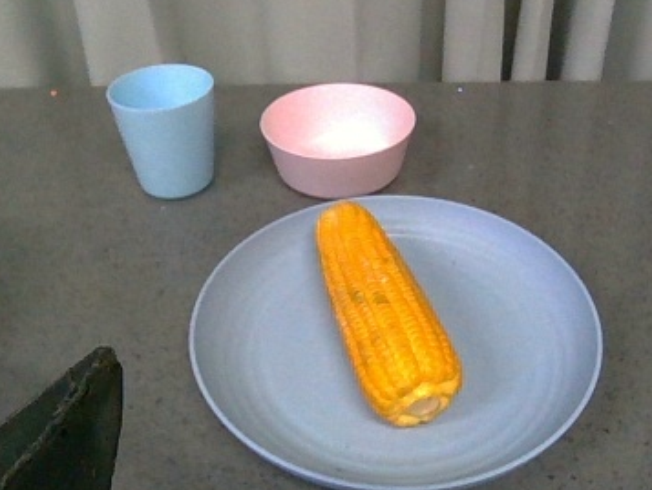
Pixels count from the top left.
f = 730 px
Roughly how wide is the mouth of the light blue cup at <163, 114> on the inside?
approx. 70 mm
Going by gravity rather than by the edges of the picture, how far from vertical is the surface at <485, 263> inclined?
approx. 56 deg
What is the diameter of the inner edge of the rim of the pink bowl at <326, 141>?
approx. 115 mm
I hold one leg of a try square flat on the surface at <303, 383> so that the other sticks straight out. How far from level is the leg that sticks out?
approx. 89 deg
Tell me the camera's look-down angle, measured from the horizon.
approx. 37 deg
